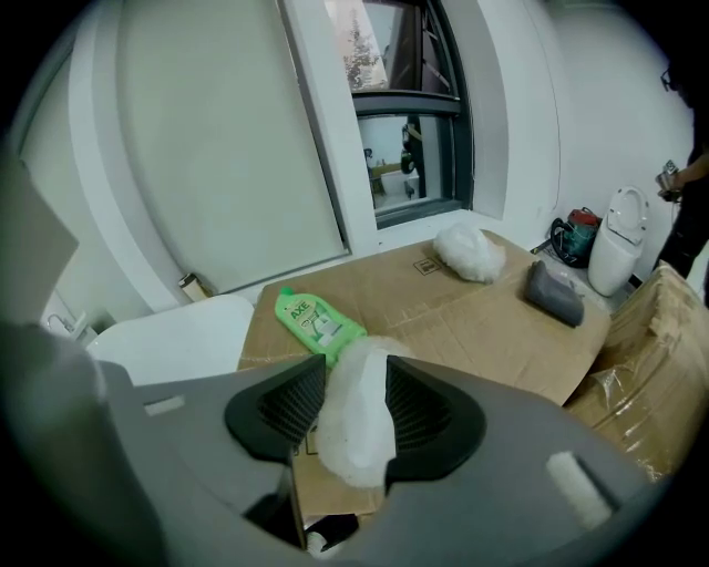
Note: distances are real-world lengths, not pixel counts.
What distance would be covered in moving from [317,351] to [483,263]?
356 millimetres

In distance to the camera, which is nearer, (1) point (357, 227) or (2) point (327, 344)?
(2) point (327, 344)

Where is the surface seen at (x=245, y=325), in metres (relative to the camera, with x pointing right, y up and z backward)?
(-0.342, -0.149, -0.462)

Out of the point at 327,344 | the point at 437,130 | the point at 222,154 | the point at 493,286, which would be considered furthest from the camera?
the point at 437,130

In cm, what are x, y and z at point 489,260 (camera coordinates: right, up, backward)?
(27.6, 3.5, -28.7)

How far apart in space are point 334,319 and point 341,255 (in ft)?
1.670

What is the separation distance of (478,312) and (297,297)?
1.166 ft

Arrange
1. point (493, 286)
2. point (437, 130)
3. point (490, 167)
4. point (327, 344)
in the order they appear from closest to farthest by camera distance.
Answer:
1. point (327, 344)
2. point (493, 286)
3. point (490, 167)
4. point (437, 130)

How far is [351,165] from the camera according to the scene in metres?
0.451

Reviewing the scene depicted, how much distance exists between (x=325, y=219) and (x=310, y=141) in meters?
0.324

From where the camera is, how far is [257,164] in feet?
1.686

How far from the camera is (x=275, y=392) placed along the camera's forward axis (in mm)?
56

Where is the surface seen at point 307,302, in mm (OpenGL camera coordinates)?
(-94, -50, -326)

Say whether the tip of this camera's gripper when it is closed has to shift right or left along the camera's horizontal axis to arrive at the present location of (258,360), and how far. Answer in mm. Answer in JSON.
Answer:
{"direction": "left", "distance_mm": 172}

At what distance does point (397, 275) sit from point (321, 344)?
0.785 feet

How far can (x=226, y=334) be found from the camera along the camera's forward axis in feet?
1.595

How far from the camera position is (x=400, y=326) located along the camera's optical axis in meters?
0.284

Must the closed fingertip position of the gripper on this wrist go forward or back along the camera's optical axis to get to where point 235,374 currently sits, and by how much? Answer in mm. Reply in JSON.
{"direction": "back", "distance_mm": 47}

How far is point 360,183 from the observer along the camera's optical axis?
1.599 ft

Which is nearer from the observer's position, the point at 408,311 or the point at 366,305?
the point at 408,311

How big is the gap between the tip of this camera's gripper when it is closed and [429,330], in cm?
20.8

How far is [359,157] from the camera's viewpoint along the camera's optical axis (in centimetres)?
44.3

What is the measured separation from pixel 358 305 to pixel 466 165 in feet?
3.597

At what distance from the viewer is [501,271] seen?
311 millimetres

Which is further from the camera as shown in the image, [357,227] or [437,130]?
[437,130]

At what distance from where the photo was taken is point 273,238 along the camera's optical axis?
2.244 feet

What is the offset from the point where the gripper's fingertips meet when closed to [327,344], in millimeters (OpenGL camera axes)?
(-35, -51, -141)
